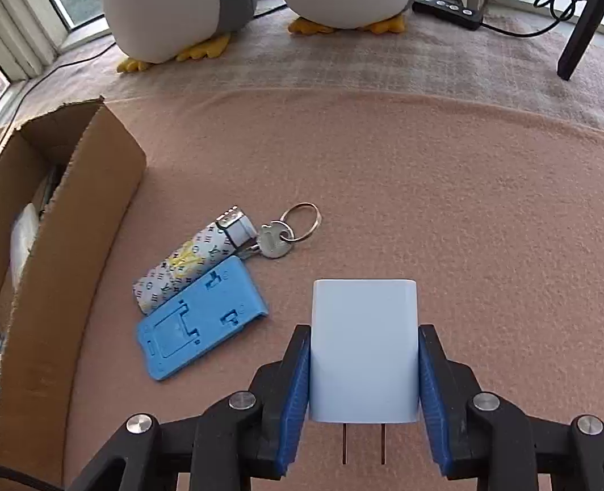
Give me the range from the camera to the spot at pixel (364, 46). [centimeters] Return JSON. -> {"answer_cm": 25.5}
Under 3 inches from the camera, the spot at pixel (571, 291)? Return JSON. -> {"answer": false}
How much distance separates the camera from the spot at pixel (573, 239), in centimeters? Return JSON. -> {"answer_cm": 14.9}
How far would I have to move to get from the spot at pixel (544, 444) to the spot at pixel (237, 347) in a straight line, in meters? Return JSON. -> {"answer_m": 0.145}
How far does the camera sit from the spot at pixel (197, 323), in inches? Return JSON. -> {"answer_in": 6.9}
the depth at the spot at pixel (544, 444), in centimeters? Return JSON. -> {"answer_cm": 5.4}
